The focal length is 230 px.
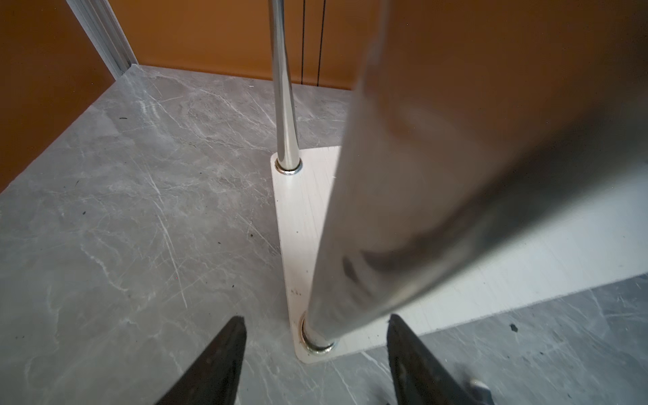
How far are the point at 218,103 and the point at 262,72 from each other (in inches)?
5.44

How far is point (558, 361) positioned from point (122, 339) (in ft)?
1.40

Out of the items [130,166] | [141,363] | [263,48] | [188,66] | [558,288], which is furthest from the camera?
[188,66]

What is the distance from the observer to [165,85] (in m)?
0.43

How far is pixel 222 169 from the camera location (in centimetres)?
33.1

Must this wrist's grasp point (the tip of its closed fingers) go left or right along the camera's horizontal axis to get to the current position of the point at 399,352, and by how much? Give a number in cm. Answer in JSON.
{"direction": "right", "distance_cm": 3.1}

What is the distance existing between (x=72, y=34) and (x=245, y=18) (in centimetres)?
29.6

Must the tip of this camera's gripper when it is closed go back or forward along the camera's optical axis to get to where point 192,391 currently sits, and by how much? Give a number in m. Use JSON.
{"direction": "back", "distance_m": 0.035}

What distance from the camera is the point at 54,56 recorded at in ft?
1.19

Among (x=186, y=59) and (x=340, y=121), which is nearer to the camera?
(x=340, y=121)

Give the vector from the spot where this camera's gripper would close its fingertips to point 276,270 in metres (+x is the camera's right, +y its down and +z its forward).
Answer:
(-0.044, 0.025, 0.163)

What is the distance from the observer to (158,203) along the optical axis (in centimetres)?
29.2

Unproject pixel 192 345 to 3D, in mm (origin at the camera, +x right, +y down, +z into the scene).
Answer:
(-116, 129, 213)

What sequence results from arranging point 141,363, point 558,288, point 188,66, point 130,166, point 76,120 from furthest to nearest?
point 188,66
point 76,120
point 130,166
point 558,288
point 141,363

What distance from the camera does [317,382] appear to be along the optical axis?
205mm

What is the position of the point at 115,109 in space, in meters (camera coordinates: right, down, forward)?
(-0.338, -0.140, 0.384)

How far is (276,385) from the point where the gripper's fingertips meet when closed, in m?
0.15

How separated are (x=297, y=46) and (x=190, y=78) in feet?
0.72

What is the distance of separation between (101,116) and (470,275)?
584 mm

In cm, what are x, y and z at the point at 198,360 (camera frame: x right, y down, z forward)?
(-3.6, 4.7, 7.0)

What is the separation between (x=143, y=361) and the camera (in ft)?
0.67

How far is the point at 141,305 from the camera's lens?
22.8 cm

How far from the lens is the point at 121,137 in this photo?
13.78 inches

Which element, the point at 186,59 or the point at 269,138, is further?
the point at 186,59

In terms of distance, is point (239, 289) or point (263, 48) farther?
point (263, 48)

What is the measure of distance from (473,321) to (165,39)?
2.208 ft

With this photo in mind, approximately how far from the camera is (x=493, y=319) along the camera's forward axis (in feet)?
0.81
